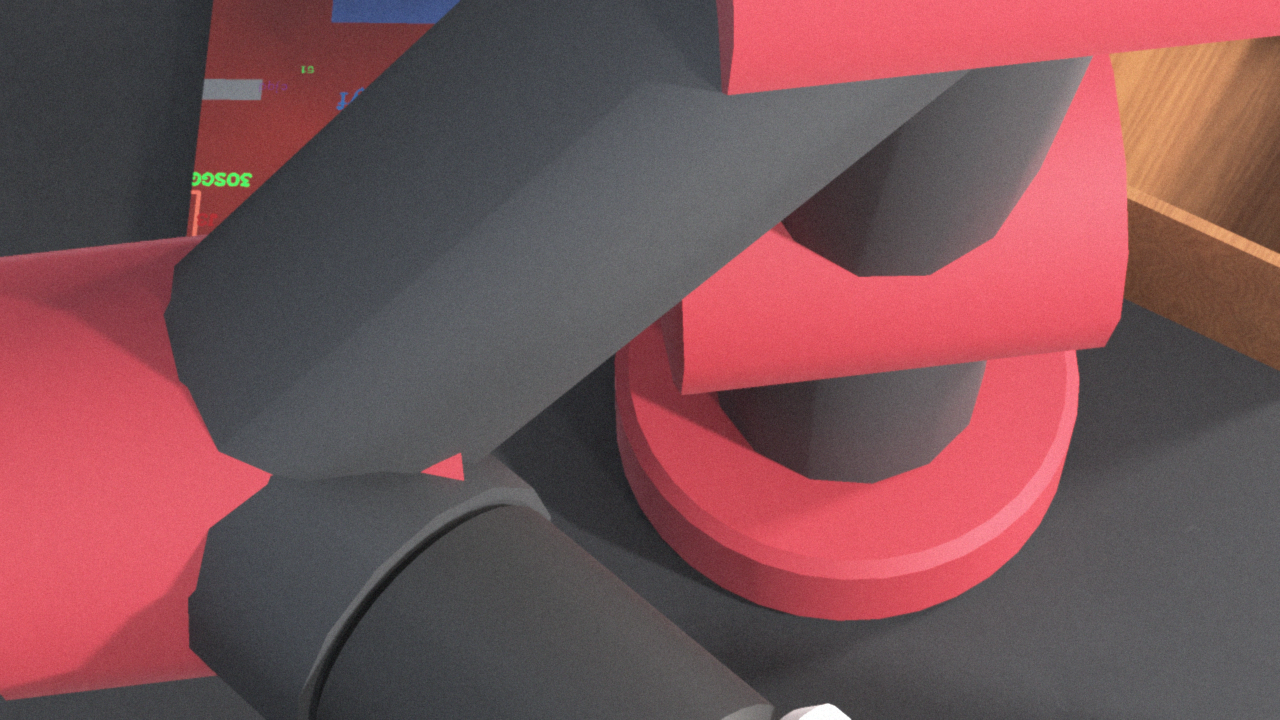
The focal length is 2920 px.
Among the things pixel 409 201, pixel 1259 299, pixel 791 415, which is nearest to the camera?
pixel 409 201

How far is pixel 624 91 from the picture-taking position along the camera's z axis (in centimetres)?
57.1

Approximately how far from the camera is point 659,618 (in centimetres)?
63.8

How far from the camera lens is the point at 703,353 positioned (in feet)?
2.41

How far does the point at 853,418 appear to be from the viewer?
80.2 cm

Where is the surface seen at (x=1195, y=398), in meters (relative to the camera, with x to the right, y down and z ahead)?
(0.169, 0.012, 0.887)

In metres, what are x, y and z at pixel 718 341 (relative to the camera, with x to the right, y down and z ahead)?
(0.020, -0.005, 0.733)

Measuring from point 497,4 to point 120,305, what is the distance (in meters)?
0.12

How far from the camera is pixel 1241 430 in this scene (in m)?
0.88

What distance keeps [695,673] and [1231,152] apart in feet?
1.24

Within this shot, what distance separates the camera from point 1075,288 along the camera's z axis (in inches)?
28.93

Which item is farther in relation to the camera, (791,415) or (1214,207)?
(1214,207)

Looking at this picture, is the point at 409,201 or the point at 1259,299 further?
the point at 1259,299

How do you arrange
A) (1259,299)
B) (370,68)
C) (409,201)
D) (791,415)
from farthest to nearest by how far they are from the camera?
(370,68) → (1259,299) → (791,415) → (409,201)

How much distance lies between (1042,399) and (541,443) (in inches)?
5.93

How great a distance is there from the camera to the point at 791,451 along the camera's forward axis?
82.7cm

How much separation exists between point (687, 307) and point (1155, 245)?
209 millimetres

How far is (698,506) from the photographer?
32.69 inches

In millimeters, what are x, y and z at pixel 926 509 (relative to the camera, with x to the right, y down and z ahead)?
(81, 42, 830)

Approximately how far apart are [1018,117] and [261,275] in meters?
0.17

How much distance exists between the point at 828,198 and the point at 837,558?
0.554 ft

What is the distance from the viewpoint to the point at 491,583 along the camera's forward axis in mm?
627
